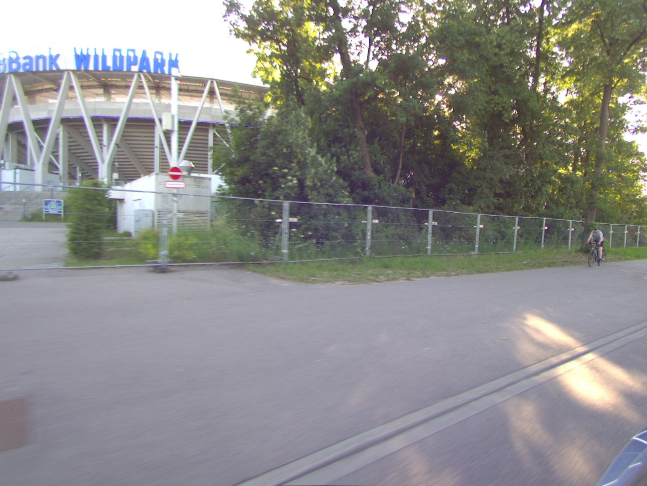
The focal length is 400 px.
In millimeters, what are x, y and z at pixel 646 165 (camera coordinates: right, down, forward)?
(27902, -6478, 34663)

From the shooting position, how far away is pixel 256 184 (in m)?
14.4

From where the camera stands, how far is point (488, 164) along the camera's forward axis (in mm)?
22560

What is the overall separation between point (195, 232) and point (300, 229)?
3450 millimetres

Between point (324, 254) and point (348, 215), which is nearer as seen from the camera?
point (324, 254)

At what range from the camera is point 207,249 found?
12.2 m

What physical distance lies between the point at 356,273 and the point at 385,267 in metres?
1.70

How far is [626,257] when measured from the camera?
21.4m

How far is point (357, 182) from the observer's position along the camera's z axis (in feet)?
61.9

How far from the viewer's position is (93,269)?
10188mm

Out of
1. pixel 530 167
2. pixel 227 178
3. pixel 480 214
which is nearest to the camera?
pixel 227 178

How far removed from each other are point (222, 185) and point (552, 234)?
22.2 metres

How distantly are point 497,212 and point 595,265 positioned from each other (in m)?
6.17

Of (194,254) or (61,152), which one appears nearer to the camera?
(194,254)

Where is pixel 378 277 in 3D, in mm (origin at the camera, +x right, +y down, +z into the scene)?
(1430, 871, 10493)

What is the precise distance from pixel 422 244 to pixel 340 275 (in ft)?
21.8

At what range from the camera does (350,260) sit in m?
13.3

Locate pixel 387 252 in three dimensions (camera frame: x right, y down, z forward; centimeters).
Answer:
(242, 35, 1523)

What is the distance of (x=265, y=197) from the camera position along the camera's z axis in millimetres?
14386

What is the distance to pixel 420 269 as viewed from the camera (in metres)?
12.6

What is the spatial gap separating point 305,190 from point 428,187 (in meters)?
13.4

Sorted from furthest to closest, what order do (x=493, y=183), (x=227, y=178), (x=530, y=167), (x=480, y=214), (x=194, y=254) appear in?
1. (x=530, y=167)
2. (x=493, y=183)
3. (x=480, y=214)
4. (x=227, y=178)
5. (x=194, y=254)

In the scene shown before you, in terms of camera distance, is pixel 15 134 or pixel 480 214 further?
pixel 15 134
